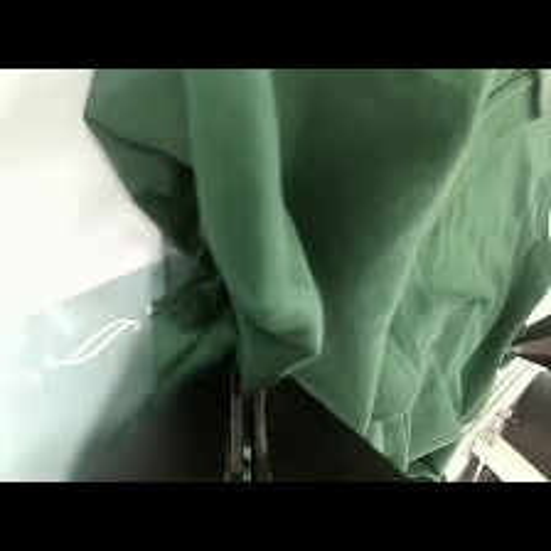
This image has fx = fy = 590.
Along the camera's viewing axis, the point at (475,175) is 318 millimetres out.
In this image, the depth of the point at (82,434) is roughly 199 millimetres.
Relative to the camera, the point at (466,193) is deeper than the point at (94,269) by 144 millimetres.
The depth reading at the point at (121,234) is 176 millimetres.
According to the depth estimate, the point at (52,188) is 154 millimetres from the camera.
